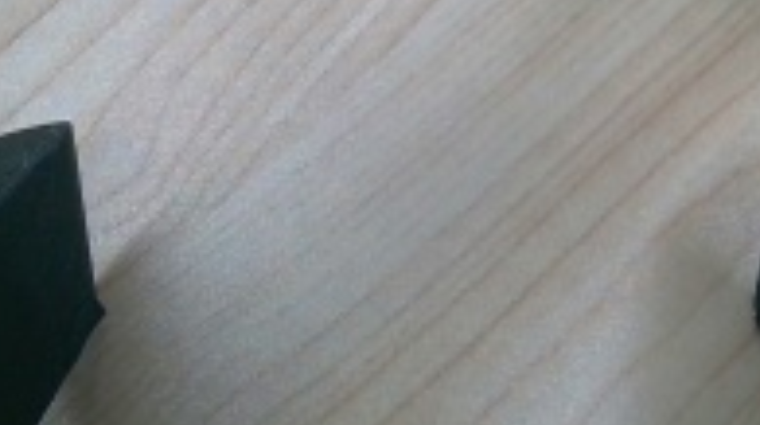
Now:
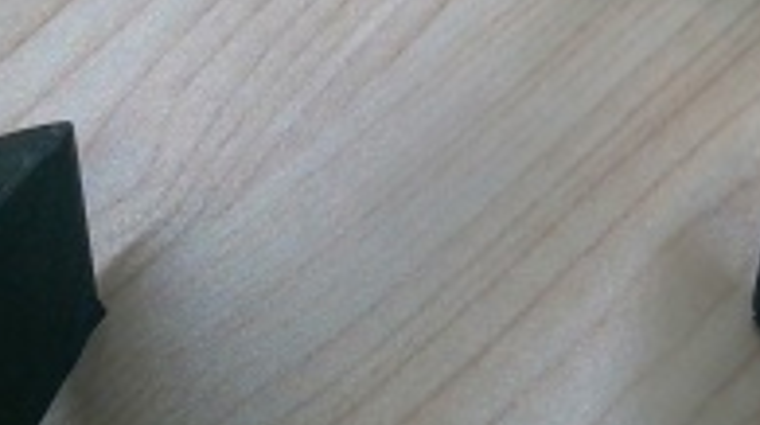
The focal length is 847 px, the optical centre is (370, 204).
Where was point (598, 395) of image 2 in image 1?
[593, 381]
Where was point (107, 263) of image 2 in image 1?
[103, 255]
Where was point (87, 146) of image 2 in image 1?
[83, 139]
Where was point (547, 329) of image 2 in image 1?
[542, 316]
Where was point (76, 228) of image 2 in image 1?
on the gripper
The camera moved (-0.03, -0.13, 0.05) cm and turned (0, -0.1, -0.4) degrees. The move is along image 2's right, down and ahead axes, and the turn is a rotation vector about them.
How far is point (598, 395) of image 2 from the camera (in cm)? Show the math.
Same point in image 1: (593, 381)
Lens distortion: small
Corrected for the turn = (593, 381) rotated by (0, 0.1, 0.4) degrees = (593, 383)
Disparity in y = 383 - 395 = -12 px
Pixels from centre = 383 - 204 = 179 px
Depth = (focal length * move down - pixels from centre * move ahead) / disparity = (847 * (-0.13) - 179 * 0.05) / (-12) = (-110.11 - 8.95) / (-12) = -119.06 / (-12) = 9.9 cm
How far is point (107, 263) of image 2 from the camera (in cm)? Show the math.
Same point in image 1: (103, 255)
Lens distortion: small
Corrected for the turn = (103, 255) rotated by (0, 0.1, 0.4) degrees = (104, 253)
Disparity in y = 253 - 263 = -10 px
Pixels from centre = 253 - 204 = 49 px
Depth = (focal length * move down - pixels from centre * move ahead) / disparity = (847 * (-0.13) - 49 * 0.05) / (-10) = (-110.11 - 2.45) / (-10) = -112.56 / (-10) = 11.3 cm
